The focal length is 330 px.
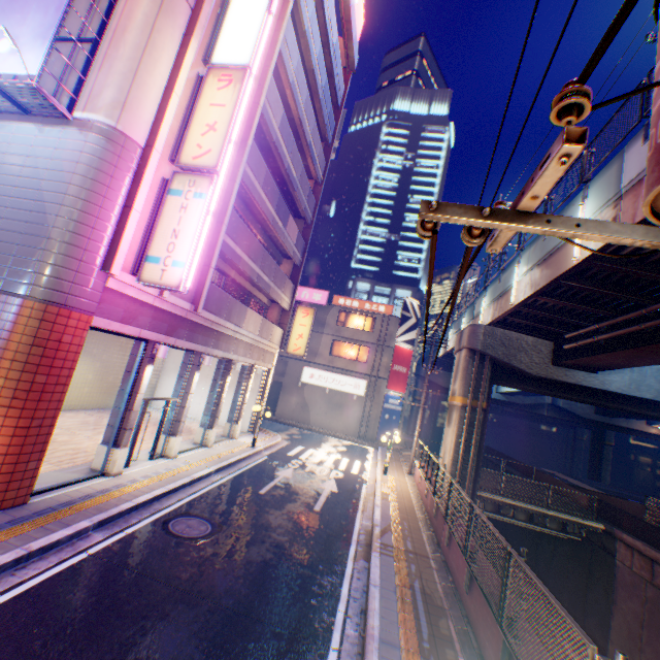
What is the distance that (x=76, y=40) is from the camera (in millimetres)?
7855

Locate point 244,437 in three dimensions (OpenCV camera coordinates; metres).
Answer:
(-4.97, 6.30, 19.30)

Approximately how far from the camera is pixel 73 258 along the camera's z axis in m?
7.66

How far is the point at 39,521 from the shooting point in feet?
22.9

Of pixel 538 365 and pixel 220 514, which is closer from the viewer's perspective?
pixel 220 514

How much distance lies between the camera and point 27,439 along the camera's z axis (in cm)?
728

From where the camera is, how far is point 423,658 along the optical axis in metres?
5.66

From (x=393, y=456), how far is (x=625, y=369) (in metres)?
14.9

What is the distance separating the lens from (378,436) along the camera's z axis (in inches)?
1189

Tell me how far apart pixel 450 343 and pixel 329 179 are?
2001 inches

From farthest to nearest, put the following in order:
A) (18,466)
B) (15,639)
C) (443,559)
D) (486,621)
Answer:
(443,559) → (18,466) → (486,621) → (15,639)

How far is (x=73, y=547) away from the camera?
6727mm

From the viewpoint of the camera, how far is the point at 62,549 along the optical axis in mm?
6582

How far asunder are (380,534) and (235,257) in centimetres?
1165

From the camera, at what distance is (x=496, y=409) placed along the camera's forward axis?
7975 centimetres

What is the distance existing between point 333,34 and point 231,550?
2669 cm

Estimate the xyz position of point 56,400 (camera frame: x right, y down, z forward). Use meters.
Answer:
(-6.39, 1.65, 7.71)

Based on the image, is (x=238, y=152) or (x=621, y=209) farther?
(x=238, y=152)

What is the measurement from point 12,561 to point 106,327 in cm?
508

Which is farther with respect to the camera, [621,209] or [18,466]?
[621,209]

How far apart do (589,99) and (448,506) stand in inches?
415

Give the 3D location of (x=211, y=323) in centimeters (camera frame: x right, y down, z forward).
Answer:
(-482, -27, 1346)

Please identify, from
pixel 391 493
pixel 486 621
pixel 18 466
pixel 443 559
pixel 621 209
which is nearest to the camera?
pixel 486 621
